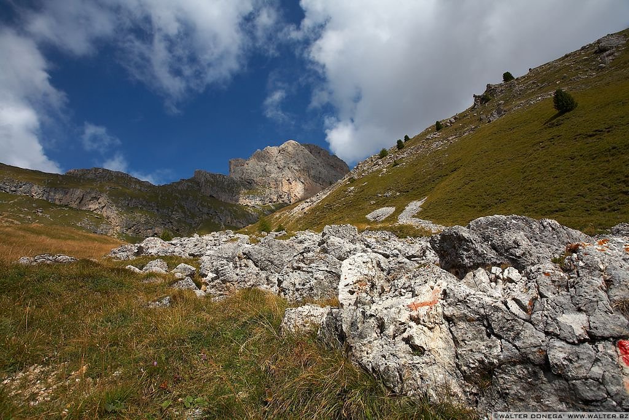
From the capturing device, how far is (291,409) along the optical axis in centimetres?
338

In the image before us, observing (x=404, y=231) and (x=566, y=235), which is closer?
(x=566, y=235)

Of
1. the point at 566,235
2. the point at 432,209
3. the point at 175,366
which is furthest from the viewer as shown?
the point at 432,209

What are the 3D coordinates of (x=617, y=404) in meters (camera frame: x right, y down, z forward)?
(3.28, 2.11, 2.77)

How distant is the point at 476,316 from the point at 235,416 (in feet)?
12.4

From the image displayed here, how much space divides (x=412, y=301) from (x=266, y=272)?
9.77 metres

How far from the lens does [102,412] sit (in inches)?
135

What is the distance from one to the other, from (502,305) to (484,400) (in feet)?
4.52

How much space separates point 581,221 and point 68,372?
39.1 metres

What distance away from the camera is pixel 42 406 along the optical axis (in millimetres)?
3424

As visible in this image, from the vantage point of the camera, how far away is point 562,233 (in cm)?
1137

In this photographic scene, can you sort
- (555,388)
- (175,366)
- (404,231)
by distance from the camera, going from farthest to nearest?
(404,231) → (175,366) → (555,388)

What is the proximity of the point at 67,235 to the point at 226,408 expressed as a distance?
33.5 metres

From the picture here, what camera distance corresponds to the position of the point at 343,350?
14.3ft

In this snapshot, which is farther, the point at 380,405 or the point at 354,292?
the point at 354,292

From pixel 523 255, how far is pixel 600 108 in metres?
61.7

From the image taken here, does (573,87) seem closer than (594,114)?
No

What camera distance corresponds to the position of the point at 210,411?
11.6ft

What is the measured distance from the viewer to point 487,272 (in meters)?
5.96

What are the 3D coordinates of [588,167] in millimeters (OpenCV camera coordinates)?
(37521, -5798, 34969)

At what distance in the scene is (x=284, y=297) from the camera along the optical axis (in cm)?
764

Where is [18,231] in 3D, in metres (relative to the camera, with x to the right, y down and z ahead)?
(-25.37, 1.84, 21.92)

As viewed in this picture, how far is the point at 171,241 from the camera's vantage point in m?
32.9
